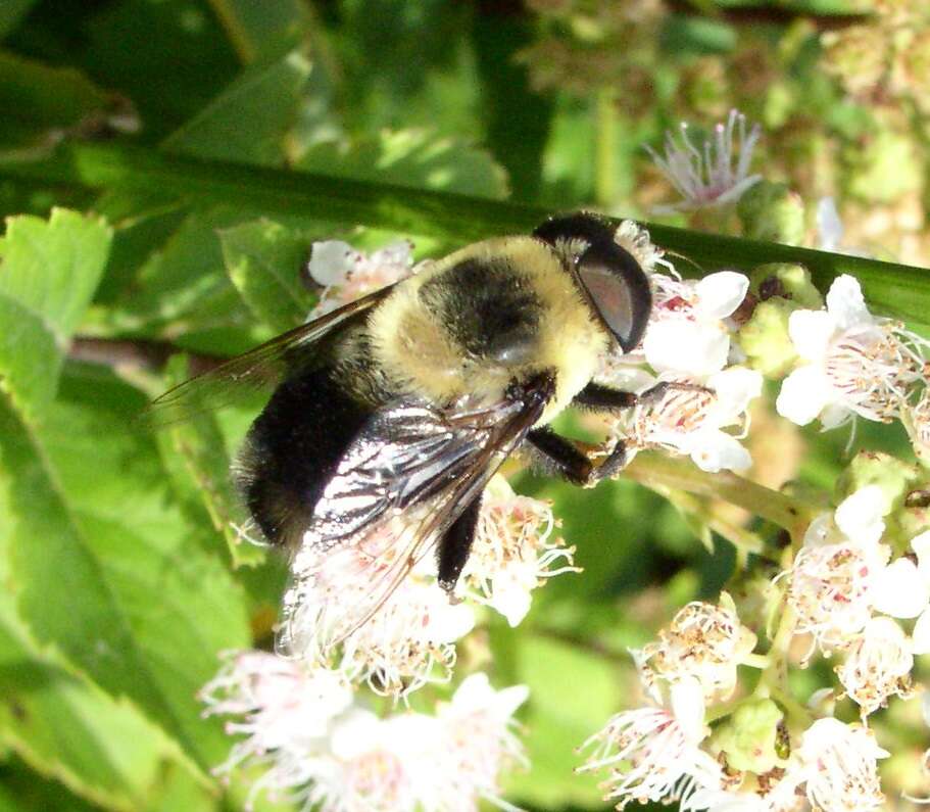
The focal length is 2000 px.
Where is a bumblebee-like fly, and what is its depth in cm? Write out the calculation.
Location: (432, 389)
Edge pixels: (240, 491), (644, 275)
Apparent size = √((644 − 240)² + (491 − 275)²) = 458 px
Real size ≈ 1.5 cm
Distance = focal length × real size ÷ apparent size = 2000 × 1.5 ÷ 458 = 6.6 cm
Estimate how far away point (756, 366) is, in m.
0.067
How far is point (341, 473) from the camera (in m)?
0.064
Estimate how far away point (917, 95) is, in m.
0.093
